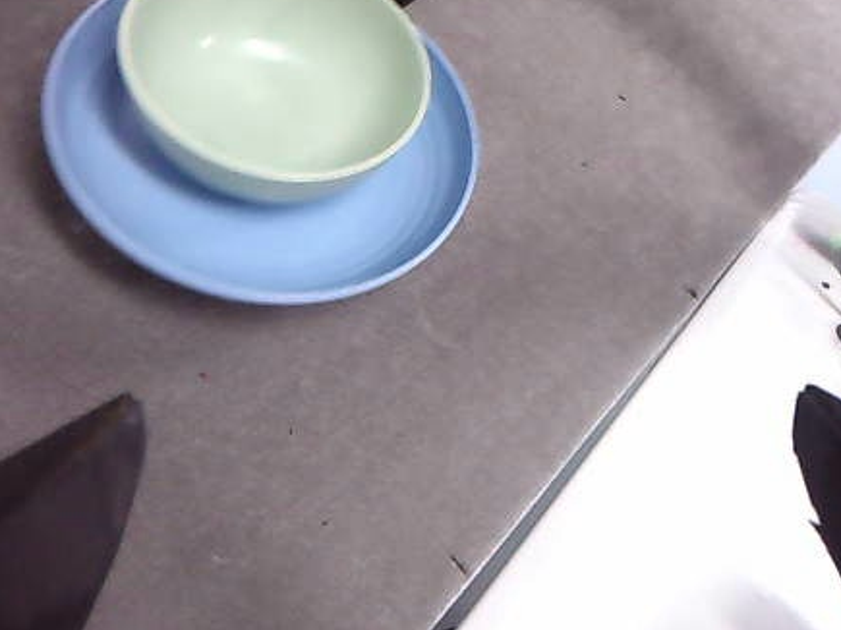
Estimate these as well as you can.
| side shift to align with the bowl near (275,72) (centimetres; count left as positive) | 10.8 |
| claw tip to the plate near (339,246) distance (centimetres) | 33.1 |
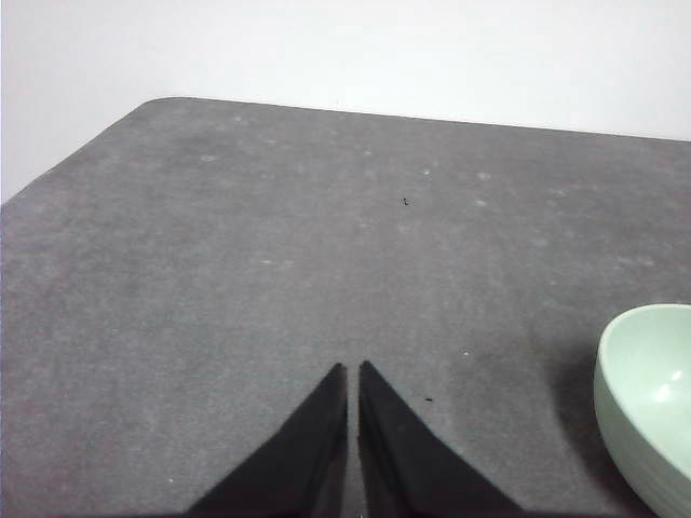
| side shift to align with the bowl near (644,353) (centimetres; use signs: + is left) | -15.7 |
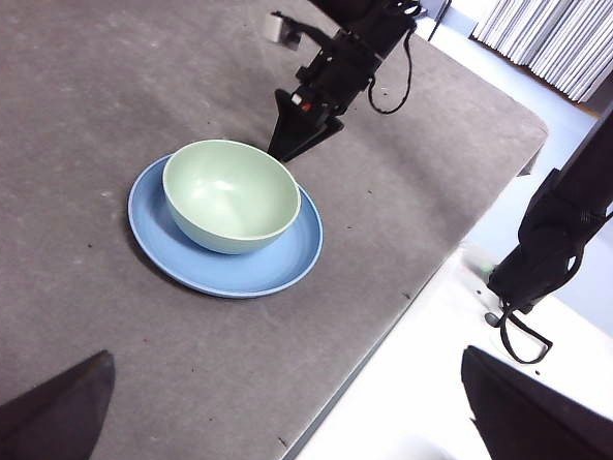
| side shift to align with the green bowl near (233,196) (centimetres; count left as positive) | 6.4 |
